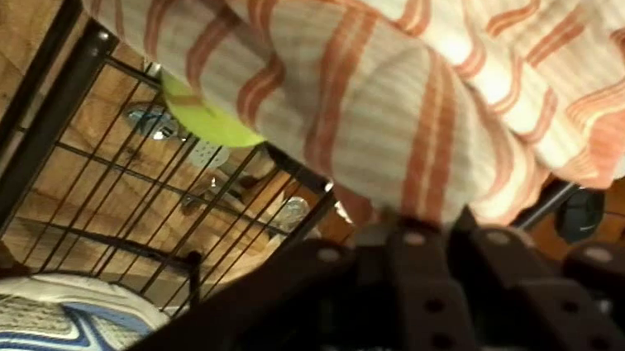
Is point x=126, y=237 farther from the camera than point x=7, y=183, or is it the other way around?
point x=126, y=237

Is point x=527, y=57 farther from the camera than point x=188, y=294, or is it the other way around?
point x=188, y=294

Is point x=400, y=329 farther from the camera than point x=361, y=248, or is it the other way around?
point x=361, y=248

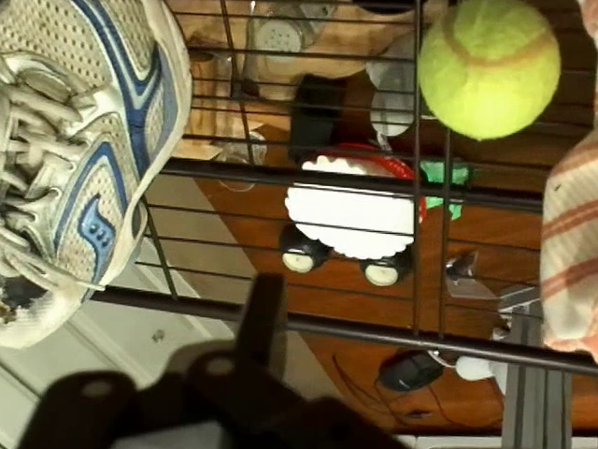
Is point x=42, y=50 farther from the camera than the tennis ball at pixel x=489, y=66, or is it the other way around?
point x=42, y=50

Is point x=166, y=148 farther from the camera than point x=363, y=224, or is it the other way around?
point x=363, y=224

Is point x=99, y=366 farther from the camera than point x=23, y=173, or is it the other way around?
point x=99, y=366

